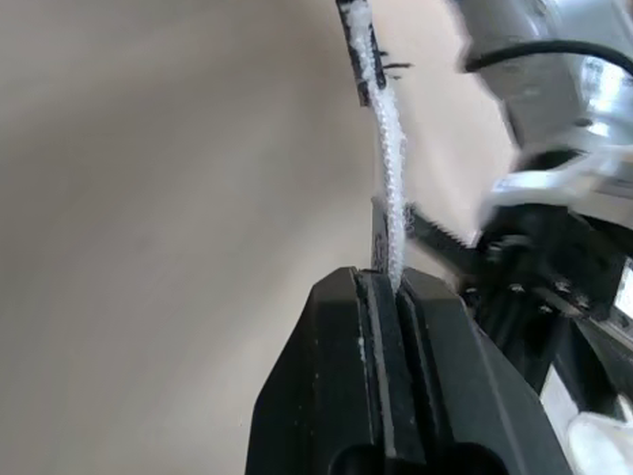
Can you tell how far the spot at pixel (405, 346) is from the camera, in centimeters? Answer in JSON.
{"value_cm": 6.9}
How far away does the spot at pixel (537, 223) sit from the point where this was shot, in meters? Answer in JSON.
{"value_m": 0.188}
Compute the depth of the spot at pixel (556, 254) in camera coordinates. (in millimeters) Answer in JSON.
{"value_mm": 182}
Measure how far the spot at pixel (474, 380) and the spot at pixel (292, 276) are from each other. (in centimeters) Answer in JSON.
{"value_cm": 13.9}
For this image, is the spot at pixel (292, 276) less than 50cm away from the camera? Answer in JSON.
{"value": true}
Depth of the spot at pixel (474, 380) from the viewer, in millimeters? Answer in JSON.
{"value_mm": 62}
